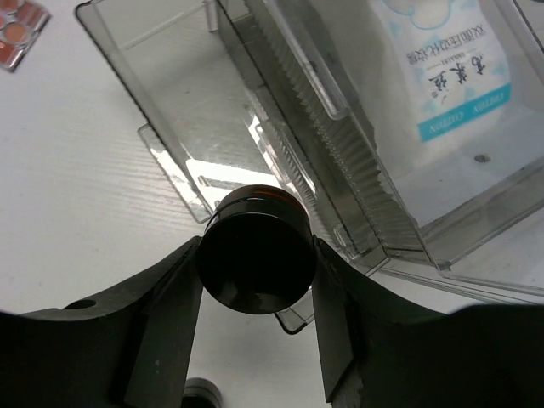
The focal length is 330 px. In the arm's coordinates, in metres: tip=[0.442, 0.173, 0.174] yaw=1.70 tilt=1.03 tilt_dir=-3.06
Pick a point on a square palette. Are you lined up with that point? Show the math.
Square palette: pixel (23, 19)
Spot straight below the gripper: (258, 246)
Gap right in the picture: about -0.213 m
Gap up in the picture: about 0.207 m
Picture right, in the arm's axes = (cos(yaw), sin(yaw)) = (cos(1.70), sin(1.70)) = (-0.129, 0.992)
Picture up, in the arm's axes = (-sin(yaw), cos(yaw)) = (-0.992, -0.129)
Move = gap right * picture right + gap up * picture up = -0.213 * (-0.129, 0.992) + 0.207 * (-0.992, -0.129) = (-0.178, -0.238) m
Target = tip + move = (0.442, 0.173) + (-0.178, -0.238) = (0.264, -0.065) m
Length of the move = sqrt((-0.178)^2 + (-0.238)^2) = 0.297 m
Lined up (within 0.02 m)? 0.297 >= 0.02, so no
